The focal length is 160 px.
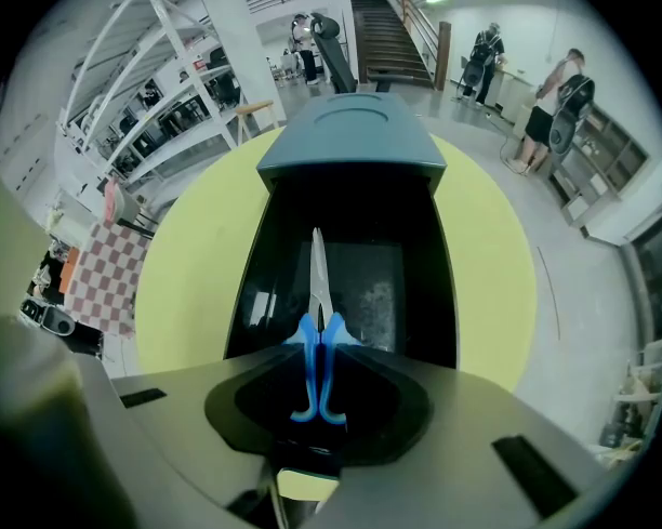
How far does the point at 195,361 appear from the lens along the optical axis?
0.139 m

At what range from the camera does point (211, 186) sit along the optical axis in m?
0.244

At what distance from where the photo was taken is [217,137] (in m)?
1.454

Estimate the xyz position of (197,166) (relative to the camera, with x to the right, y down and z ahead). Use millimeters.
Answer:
(-1556, -1158, 1396)

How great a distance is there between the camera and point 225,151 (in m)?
1.329

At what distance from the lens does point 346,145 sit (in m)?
0.119

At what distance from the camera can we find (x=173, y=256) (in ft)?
0.646

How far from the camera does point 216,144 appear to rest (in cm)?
147.6

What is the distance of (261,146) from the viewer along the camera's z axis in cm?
26.2

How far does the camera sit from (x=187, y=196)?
0.830 feet

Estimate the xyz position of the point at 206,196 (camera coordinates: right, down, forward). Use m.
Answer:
(-0.224, -0.123, 0.236)

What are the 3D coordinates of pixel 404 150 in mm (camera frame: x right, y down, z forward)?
(61, -93, 113)
